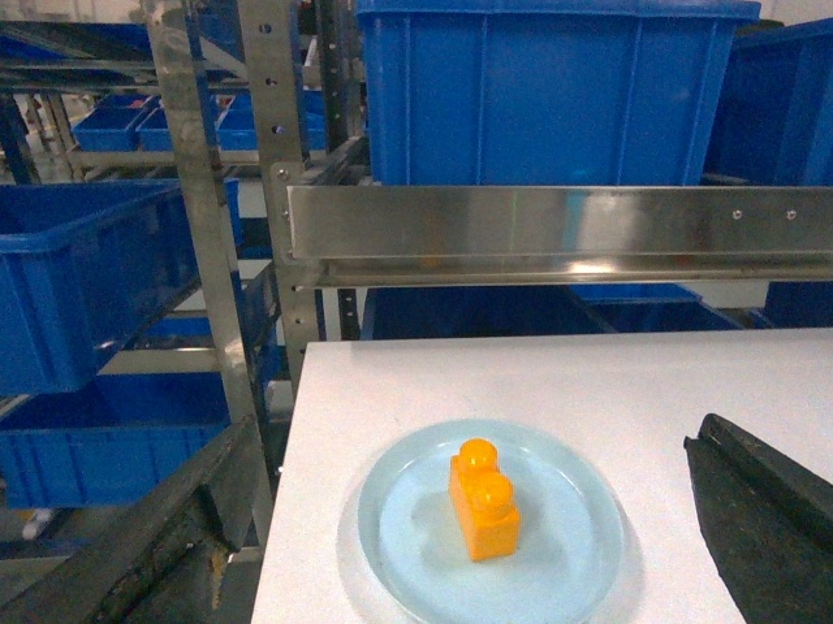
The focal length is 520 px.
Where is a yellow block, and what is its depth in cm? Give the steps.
Pixel: (484, 501)
Edge pixels: (466, 440), (502, 556)
Span in the image = sqrt((502 - 466)**2 + (556 - 440)**2) = 121 px
True span ~ 7.9 cm
Depth = focal length * true span / span in the image = 520 * 7.9 / 121 = 34.0 cm
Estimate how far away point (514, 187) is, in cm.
49.2
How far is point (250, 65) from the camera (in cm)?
53.4
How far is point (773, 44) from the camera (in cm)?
54.0
